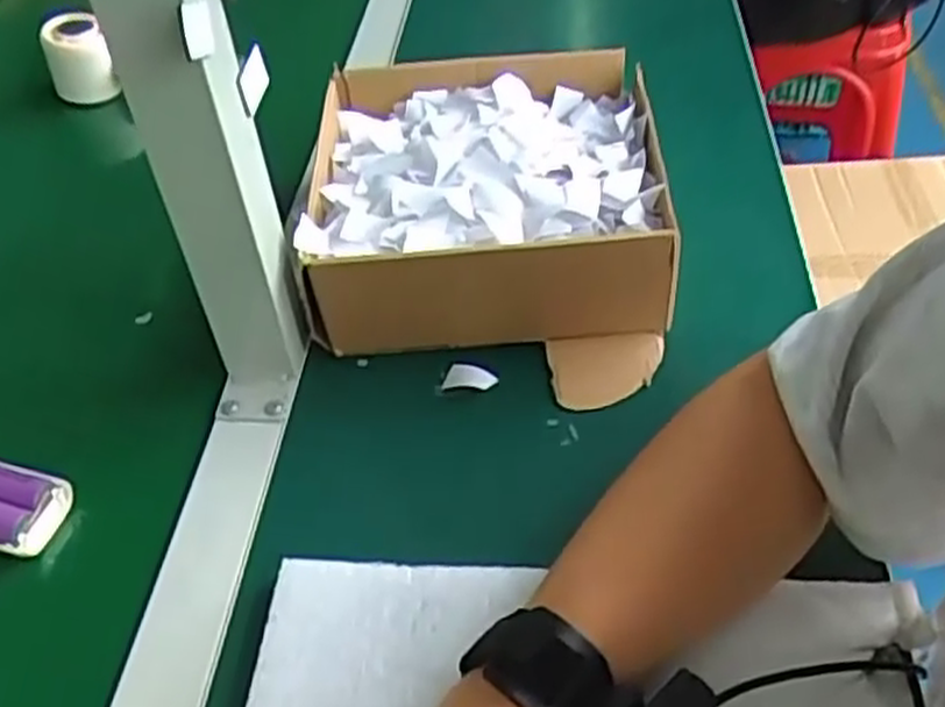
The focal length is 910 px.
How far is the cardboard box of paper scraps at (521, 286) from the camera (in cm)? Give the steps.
Opposite edges: (299, 255), (680, 252)
Physical span: about 24.0 cm
Apparent span = sqrt((680 - 299)^2 + (255 - 252)^2) = 381 px
Depth = focal length * physical span / apparent span = 910 * 24.0 / 381 = 57.3 cm
